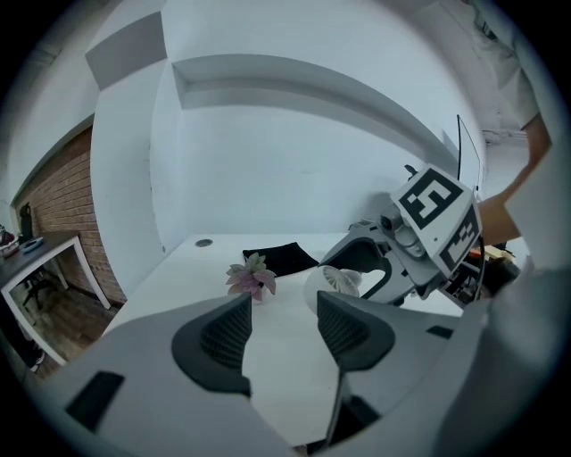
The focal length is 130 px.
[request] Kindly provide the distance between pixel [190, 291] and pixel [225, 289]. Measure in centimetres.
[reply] About 8.3 centimeters
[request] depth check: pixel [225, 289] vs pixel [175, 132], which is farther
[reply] Pixel [175, 132]
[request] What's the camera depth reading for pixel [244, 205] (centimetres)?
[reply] About 61.6 centimeters
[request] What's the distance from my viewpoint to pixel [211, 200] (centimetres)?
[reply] About 57.9 centimeters
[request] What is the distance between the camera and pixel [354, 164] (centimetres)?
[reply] About 64.5 centimeters
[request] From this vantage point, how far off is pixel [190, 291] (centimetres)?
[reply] About 25.5 centimeters
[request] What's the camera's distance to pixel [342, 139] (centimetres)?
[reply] About 59.1 centimeters
